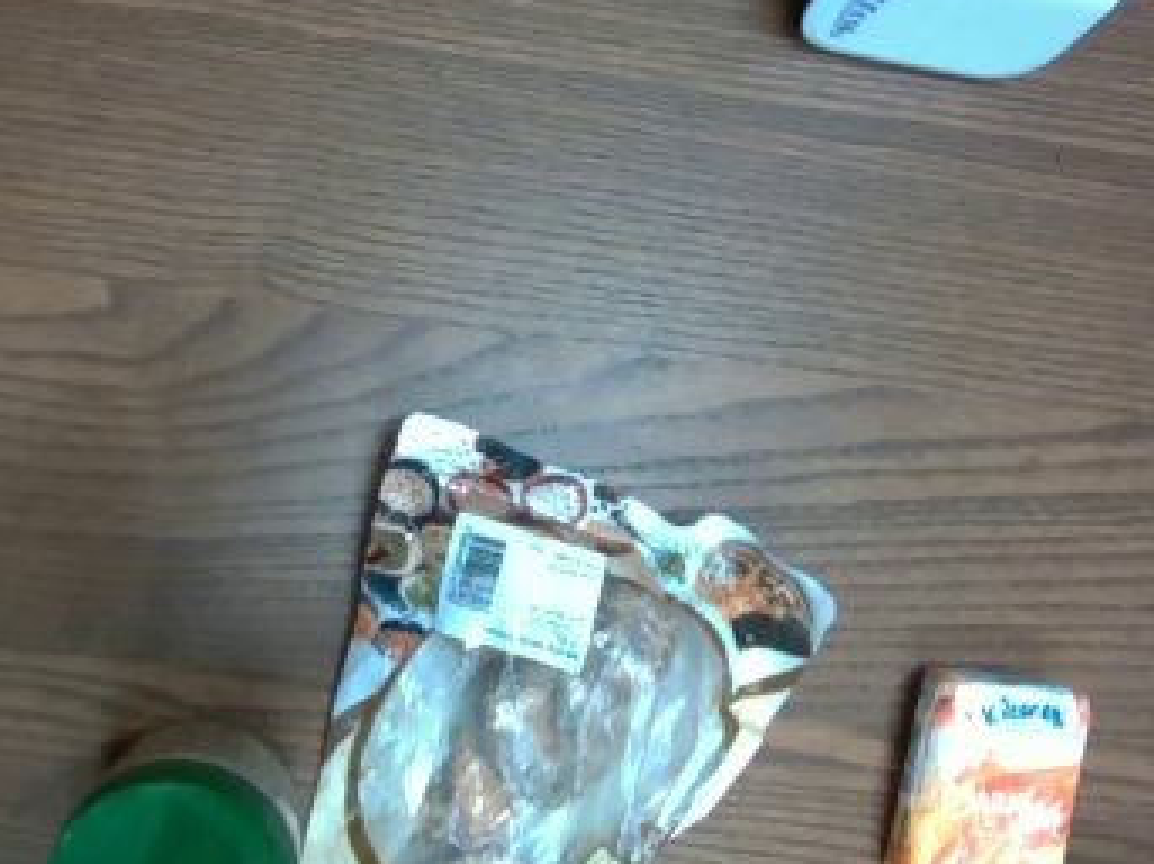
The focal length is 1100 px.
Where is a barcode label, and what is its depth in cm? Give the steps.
Location: (528, 578)
Opposite edges: (445, 573), (595, 612)
Span in the image = √((595 − 445)² + (612 − 573)²) = 155 px
Actual span ≈ 4.8 cm
Distance = focal length × actual span ÷ span in the image = 1100 × 4.8 ÷ 155 = 34.1 cm
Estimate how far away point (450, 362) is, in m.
0.367
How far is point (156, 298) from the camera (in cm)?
35.6
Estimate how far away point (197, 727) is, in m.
0.357
